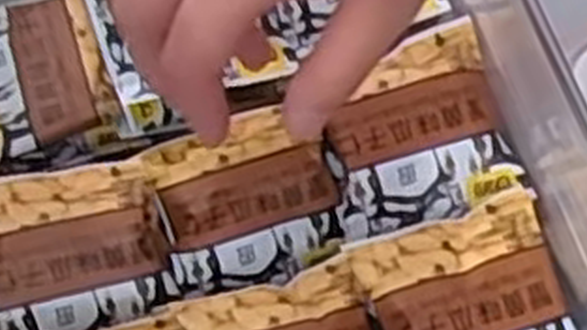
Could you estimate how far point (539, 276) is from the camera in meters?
0.374

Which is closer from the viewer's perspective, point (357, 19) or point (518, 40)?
point (357, 19)

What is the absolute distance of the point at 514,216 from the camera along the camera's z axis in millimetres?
383

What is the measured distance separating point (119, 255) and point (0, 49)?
115mm

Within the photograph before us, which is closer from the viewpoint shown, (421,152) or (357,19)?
(357,19)

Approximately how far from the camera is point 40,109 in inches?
16.98

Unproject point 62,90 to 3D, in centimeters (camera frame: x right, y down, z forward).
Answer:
(-9.1, -2.9, 43.5)

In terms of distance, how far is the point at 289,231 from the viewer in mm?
400

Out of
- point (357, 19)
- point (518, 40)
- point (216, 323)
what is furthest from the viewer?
point (518, 40)

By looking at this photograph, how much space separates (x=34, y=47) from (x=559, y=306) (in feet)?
0.744

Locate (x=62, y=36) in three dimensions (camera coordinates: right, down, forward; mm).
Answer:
(-92, -51, 443)

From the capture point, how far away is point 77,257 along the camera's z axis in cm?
38.4

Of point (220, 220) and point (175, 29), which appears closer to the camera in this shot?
point (175, 29)

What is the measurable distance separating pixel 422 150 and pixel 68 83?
143 millimetres

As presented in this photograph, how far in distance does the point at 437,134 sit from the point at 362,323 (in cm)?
7.7

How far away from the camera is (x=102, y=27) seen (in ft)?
1.474

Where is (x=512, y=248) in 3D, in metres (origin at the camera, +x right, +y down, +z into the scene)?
(0.075, 0.029, 0.377)

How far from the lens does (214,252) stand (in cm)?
39.3

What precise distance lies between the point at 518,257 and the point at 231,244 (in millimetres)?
101

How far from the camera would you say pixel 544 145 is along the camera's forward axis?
1.327 feet

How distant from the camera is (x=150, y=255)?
388mm

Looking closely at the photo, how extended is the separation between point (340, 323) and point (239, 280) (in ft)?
0.154

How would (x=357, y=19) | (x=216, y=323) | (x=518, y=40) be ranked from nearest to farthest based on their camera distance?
(x=357, y=19), (x=216, y=323), (x=518, y=40)
